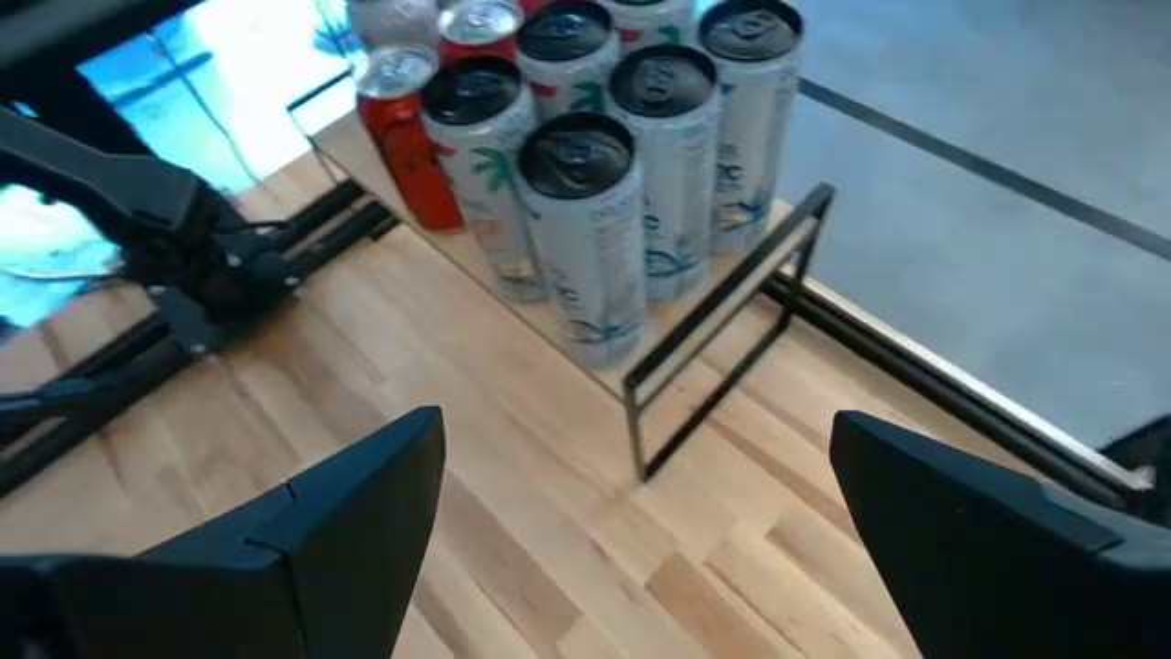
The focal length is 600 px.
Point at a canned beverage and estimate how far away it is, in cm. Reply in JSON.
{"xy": [579, 158], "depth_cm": 26.4}
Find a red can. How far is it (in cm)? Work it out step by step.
Position in the image: (399, 64)
Opposite edges: (391, 48), (419, 224)
Size in pixels = √((419 - 391)² + (224 - 48)²) = 178 px
Actual size ≈ 12.1 cm
Depth = focal length × actual size / size in pixels = 600 × 12.1 / 178 = 40.8 cm
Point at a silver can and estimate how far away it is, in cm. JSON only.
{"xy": [478, 99], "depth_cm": 29.6}
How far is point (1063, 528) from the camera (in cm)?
6.4
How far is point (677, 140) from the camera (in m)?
0.284
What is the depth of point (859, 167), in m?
1.802
